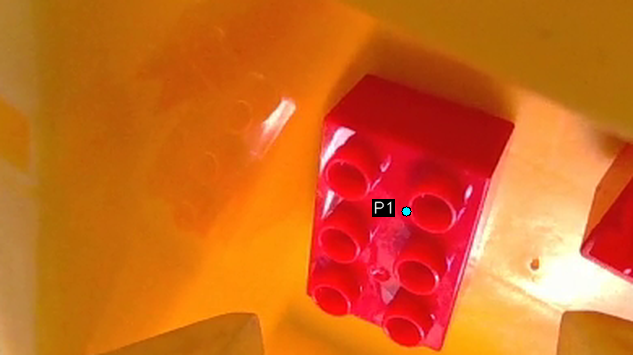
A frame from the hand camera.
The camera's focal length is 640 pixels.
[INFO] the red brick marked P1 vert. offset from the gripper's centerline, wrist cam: Up by 0.3 cm.
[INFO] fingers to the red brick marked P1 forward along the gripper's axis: 2.8 cm.
